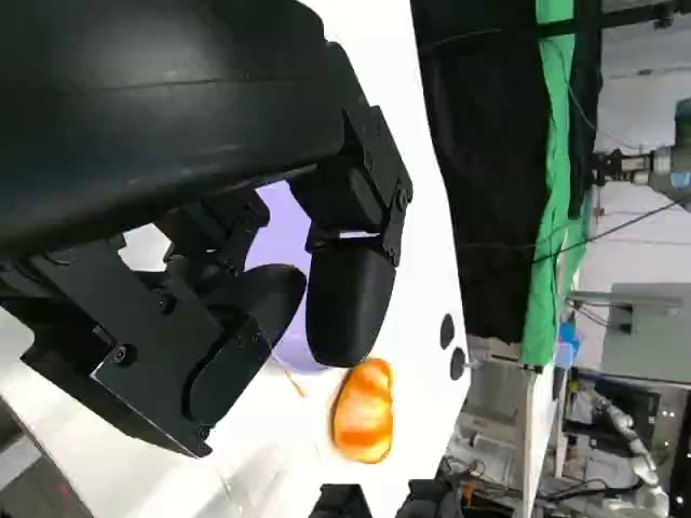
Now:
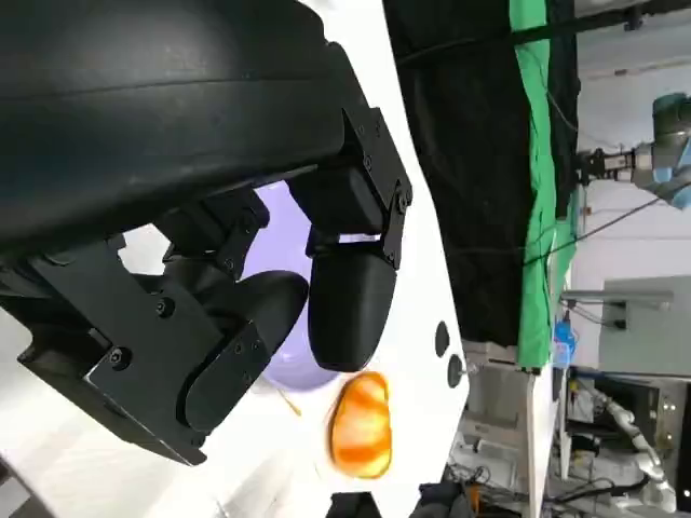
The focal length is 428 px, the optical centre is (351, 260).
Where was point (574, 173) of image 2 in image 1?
[590, 173]
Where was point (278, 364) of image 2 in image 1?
[285, 345]
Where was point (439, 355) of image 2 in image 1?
[443, 347]
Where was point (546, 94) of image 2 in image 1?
[568, 90]
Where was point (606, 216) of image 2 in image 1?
[619, 218]
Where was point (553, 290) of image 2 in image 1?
[560, 290]
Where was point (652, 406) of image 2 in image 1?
[651, 411]
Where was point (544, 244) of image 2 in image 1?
[555, 243]
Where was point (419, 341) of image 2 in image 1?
[424, 331]
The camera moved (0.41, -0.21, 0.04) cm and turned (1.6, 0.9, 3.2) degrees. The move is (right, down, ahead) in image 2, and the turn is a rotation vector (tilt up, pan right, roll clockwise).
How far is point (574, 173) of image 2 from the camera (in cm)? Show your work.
Match in image 1: (590, 173)
Lens distortion: small
With the camera's turn undone = (590, 173) rotated by (-1.6, -0.9, -3.2) degrees = (575, 173)
Shift in x = 575 − 574 = 1 px, too small to triangulate
Depth ≈ 120.3 cm
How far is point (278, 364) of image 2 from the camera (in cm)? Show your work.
Match in image 1: (285, 345)
Lens distortion: small
With the camera's turn undone = (285, 345) rotated by (-1.6, -0.9, -3.2) degrees = (283, 361)
Shift in x = 283 − 278 = 5 px, too small to triangulate
Depth ≈ 33.1 cm
